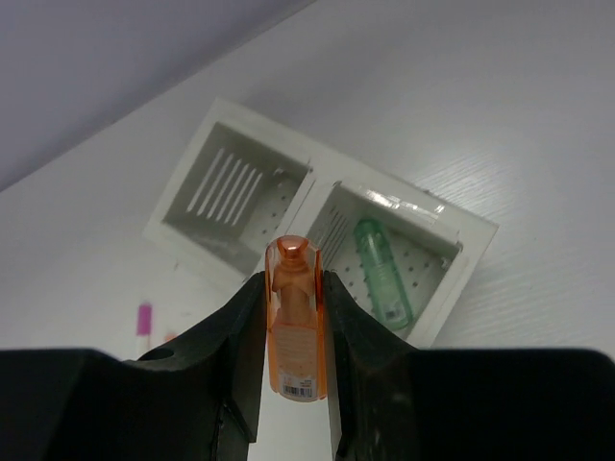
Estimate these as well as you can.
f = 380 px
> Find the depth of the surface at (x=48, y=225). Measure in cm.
46.1cm.
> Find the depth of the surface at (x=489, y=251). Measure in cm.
30.7cm.
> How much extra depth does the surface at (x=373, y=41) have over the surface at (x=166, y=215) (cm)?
11.7cm.
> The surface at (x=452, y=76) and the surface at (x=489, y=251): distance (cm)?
15.9cm.
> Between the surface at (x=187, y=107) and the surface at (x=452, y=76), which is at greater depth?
The surface at (x=187, y=107).
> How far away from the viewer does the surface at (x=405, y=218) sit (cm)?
20.6cm.
